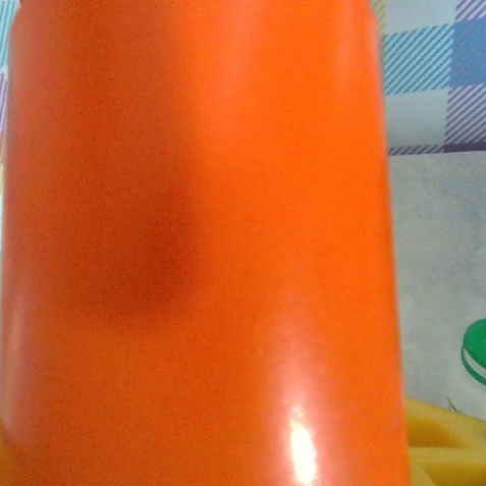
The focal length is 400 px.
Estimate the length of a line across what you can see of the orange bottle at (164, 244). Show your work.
Actual size ≈ 5.3 cm
Opposite edges: (4, 244), (390, 244)
Size in pixels = 390 - 4 = 386 px
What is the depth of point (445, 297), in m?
0.366
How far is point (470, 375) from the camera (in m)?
0.203
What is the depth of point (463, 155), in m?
0.569
